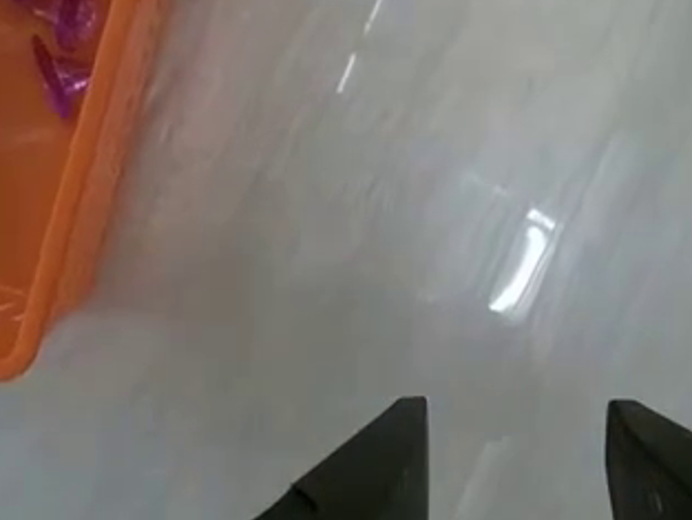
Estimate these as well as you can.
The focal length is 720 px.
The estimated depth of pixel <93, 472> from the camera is 22.3 cm.
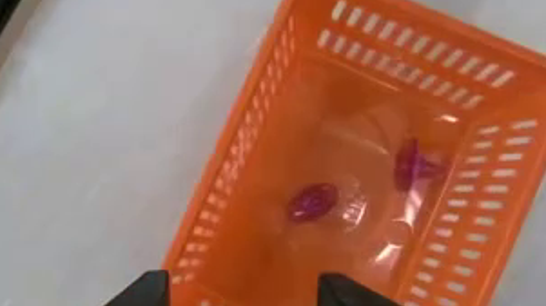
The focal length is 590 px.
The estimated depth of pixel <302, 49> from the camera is 27.7 cm.
